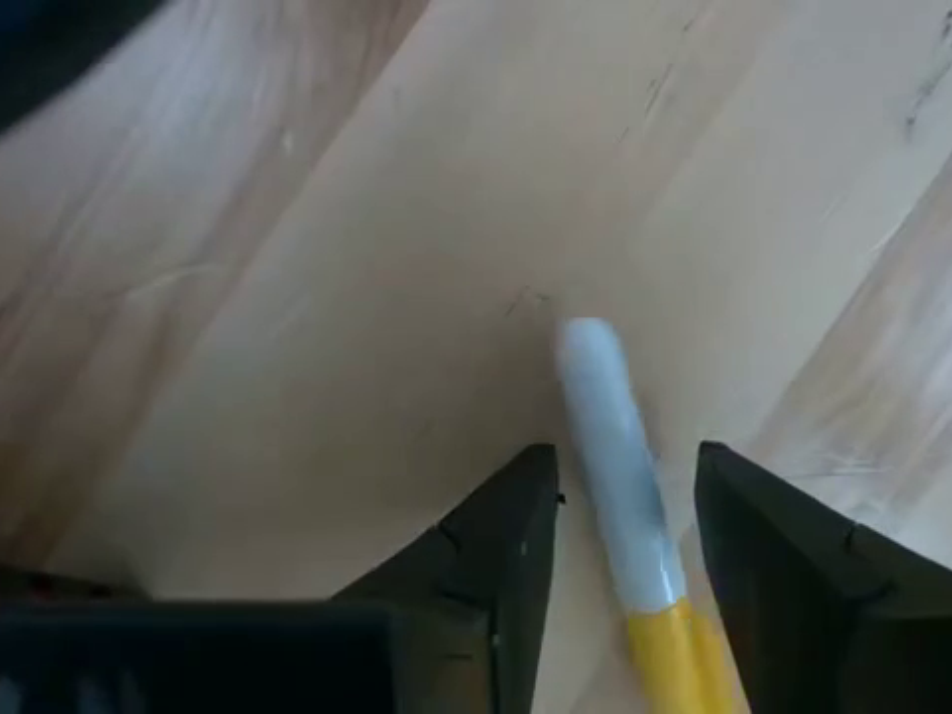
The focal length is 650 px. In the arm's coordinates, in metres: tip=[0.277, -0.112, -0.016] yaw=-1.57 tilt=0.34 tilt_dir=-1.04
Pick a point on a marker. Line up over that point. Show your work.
Marker: at (615, 476)
Where the gripper would land: (628, 475)
Gap right in the picture ≈ -0.005 m
Gap up in the picture ≈ 0.002 m
Picture right, in the arm's axes = (cos(yaw), sin(yaw)) = (cos(-1.57), sin(-1.57)) = (0.001, -1.000)
Picture up, in the arm's axes = (-sin(yaw), cos(yaw)) = (1.000, 0.001)
Move = gap right · picture right + gap up · picture up = -0.005 · (0.001, -1.000) + 0.002 · (1.000, 0.001) = (0.002, 0.005) m
Target = tip + move = (0.277, -0.112) + (0.002, 0.005) = (0.279, -0.107) m
Distance to move = √(0.002² + 0.005²) = 0.005 m
Lined up before the move (within 0.02 m)? 0.005 < 0.02, so yes
